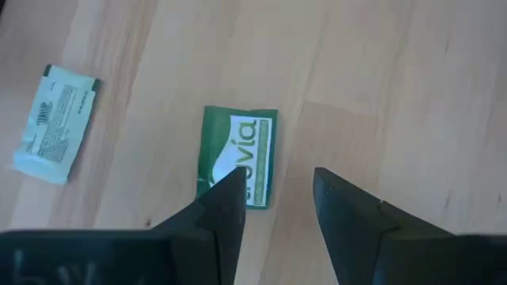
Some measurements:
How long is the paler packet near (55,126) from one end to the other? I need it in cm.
roughly 6.1 centimeters
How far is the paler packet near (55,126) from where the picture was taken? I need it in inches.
roughly 5.6 inches
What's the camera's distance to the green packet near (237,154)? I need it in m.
roughly 0.134 meters
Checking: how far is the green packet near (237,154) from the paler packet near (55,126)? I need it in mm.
roughly 104 millimeters
